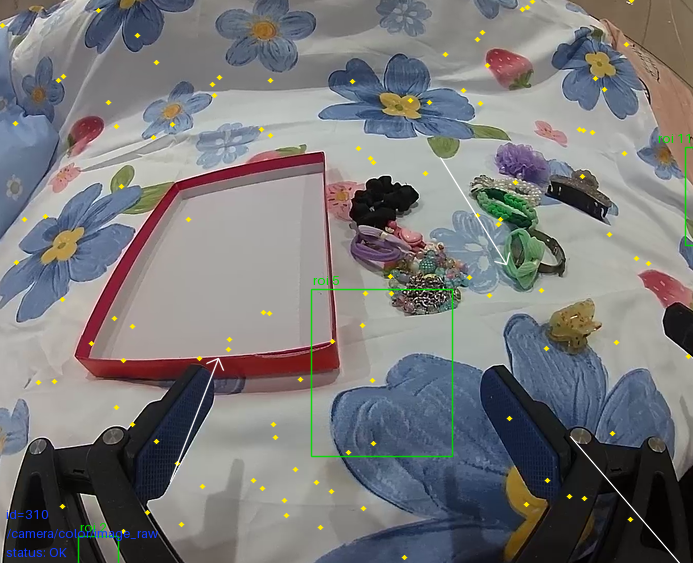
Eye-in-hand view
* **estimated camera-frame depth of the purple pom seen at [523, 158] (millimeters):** 363
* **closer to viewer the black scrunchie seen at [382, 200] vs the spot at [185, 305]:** spot at [185, 305]
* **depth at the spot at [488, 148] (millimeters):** 423
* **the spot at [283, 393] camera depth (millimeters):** 176
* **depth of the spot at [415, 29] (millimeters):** 474
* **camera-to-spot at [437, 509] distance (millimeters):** 127
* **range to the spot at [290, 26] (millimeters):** 440
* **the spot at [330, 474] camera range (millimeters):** 141
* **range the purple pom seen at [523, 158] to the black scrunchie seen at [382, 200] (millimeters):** 225
